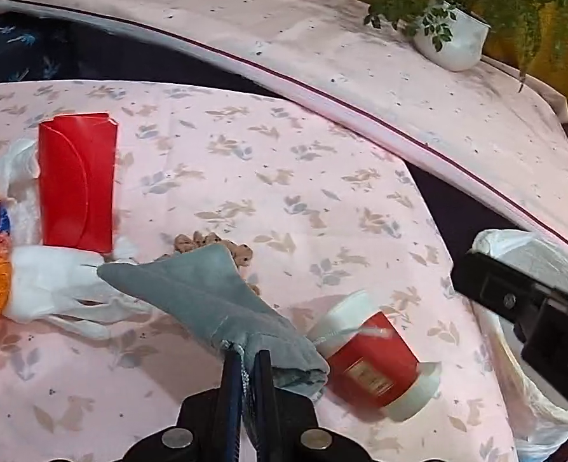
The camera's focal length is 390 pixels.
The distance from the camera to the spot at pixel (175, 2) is 57.0 cm.
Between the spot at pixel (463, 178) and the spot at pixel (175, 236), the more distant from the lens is the spot at pixel (463, 178).
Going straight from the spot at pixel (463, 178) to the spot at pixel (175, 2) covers 53.2 cm.
